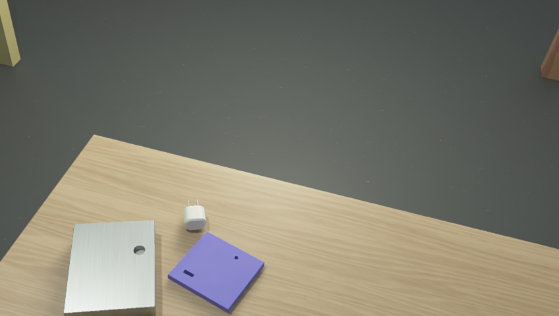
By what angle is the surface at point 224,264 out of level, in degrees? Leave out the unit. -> 0
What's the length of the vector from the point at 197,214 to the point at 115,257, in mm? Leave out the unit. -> 127
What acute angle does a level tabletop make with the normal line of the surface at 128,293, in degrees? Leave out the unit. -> 90
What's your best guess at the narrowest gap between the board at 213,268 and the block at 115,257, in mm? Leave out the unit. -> 15
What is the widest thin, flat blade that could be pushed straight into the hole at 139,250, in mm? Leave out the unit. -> 15
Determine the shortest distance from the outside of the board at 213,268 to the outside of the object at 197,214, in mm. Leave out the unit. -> 10
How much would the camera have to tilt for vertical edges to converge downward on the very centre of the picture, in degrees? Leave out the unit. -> 47
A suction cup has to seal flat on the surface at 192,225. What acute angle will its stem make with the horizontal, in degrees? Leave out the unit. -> 0
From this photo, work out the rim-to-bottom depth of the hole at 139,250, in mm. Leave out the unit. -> 8
